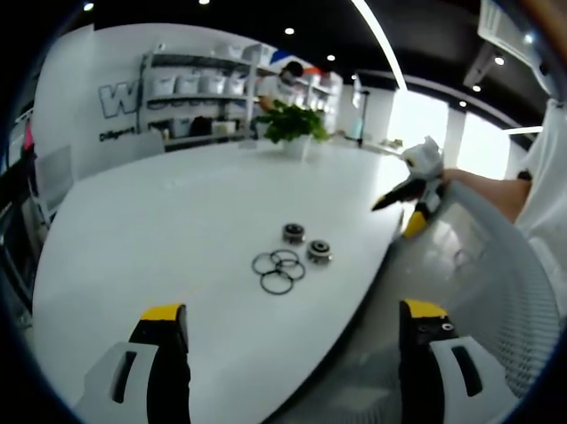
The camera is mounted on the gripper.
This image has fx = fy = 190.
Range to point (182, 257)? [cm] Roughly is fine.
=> 26 centimeters
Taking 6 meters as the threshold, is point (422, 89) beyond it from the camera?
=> no
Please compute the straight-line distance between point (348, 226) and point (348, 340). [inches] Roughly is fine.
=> 10 inches
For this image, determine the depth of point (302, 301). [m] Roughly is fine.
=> 0.22 meters
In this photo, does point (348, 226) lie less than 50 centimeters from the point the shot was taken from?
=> yes
